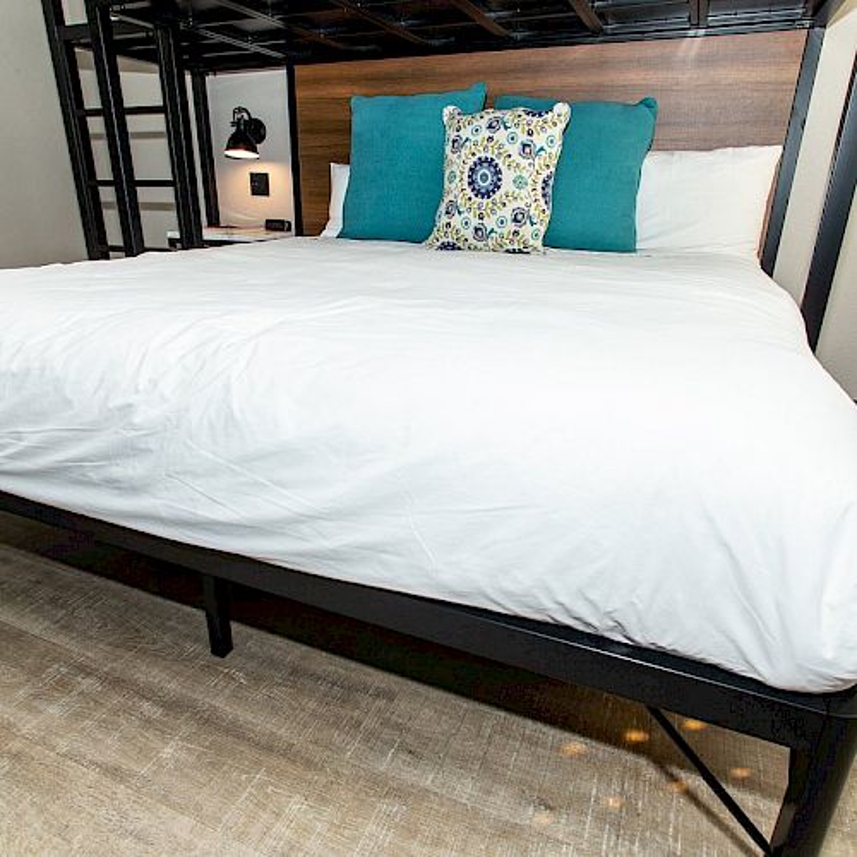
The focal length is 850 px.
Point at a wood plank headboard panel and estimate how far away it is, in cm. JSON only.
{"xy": [576, 72], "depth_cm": 294.2}
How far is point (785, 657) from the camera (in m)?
1.31
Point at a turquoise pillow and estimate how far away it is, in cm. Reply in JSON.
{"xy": [597, 172], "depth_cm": 252.1}
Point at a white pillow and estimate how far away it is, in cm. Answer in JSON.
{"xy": [705, 199], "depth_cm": 257.7}
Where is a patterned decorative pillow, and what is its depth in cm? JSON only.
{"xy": [497, 179], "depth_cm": 243.3}
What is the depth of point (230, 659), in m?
1.86
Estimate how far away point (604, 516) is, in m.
1.34
